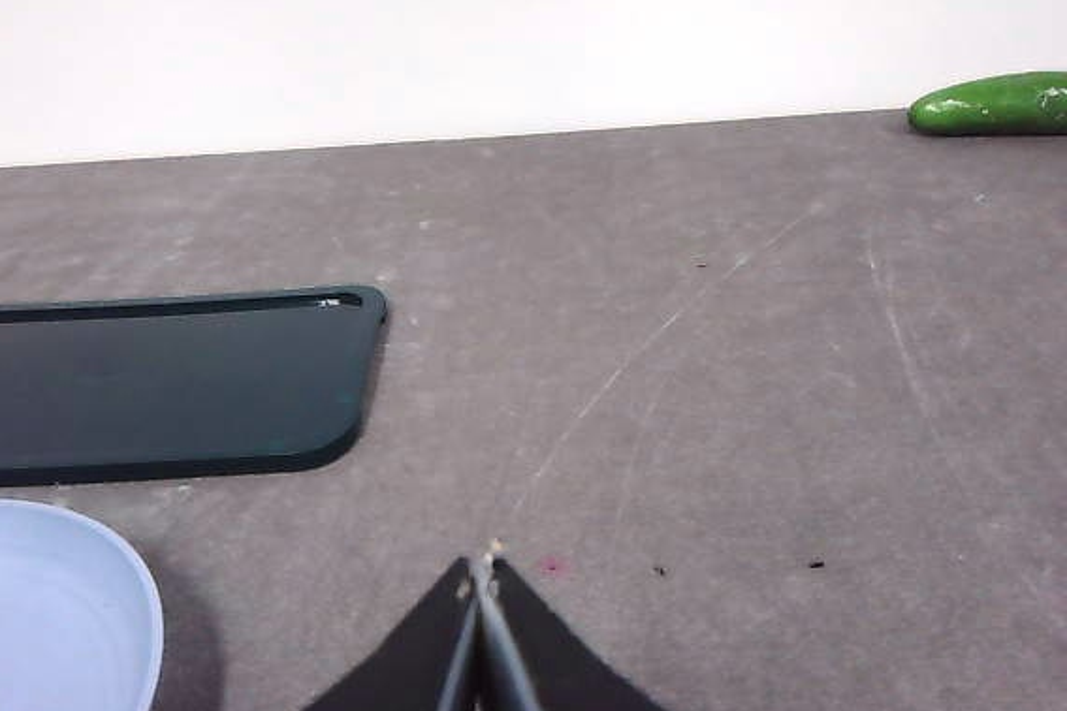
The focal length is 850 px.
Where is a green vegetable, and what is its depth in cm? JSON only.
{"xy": [994, 102], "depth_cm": 61.8}
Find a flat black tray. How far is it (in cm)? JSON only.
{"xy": [125, 382], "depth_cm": 41.5}
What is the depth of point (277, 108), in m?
0.724
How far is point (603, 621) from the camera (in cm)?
27.8
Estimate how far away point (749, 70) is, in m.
0.701
